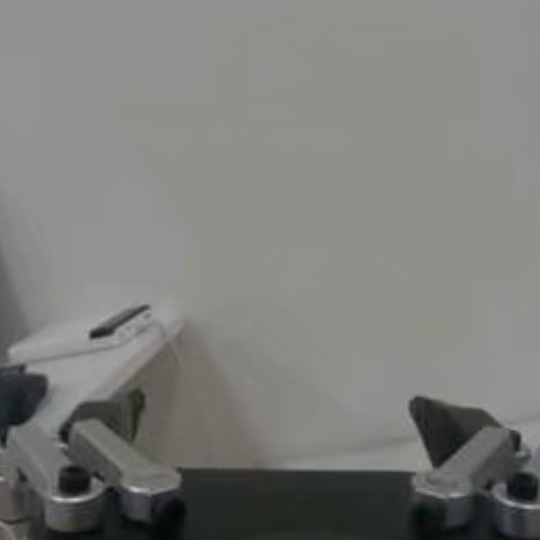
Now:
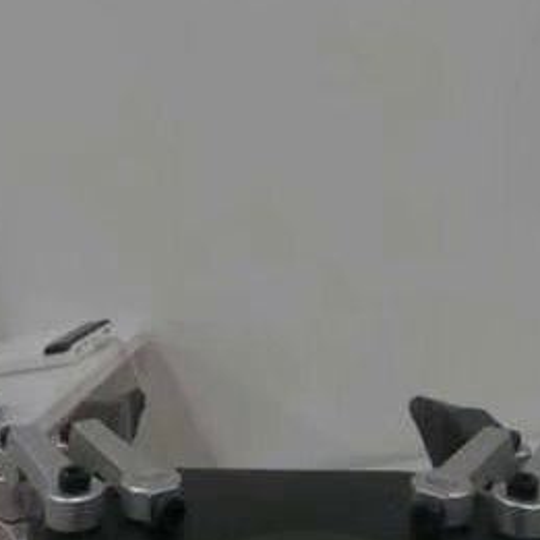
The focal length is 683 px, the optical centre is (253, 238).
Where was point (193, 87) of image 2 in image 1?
[227, 80]
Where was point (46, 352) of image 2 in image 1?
[91, 336]
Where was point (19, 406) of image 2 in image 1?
[69, 387]
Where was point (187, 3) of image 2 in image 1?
out of view
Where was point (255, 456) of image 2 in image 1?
[292, 434]
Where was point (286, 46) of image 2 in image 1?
[317, 38]
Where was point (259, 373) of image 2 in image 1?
[295, 354]
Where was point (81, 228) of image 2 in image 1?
[122, 218]
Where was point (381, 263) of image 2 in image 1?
[412, 247]
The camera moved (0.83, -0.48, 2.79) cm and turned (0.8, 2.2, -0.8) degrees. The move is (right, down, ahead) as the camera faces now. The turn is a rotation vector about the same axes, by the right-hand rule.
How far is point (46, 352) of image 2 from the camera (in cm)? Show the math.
Same point in image 1: (91, 336)
Lens distortion: small
Corrected for the turn = (91, 336) rotated by (-0.8, -2.2, 0.8) degrees = (61, 344)
Disparity in x = 61 - 46 = 15 px
Pixels from centre = 61 - 253 = -192 px
Depth = (focal length * move right - pixels from centre * move ahead) / disparity = (683 * 0.83 - (-192) * 2.79) / 15 = (566.89 - (-535.68)) / 15 = 1102.57 / 15 = 73.5 cm
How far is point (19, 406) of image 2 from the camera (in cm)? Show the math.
Same point in image 1: (69, 387)
Lens distortion: small
Corrected for the turn = (69, 387) rotated by (-0.8, -2.2, 0.8) degrees = (38, 396)
Disparity in x = 38 - 19 = 19 px
Pixels from centre = 38 - 253 = -215 px
Depth = (focal length * move right - pixels from centre * move ahead) / disparity = (683 * 0.83 - (-215) * 2.79) / 19 = (566.89 - (-599.85)) / 19 = 1166.74 / 19 = 61.4 cm
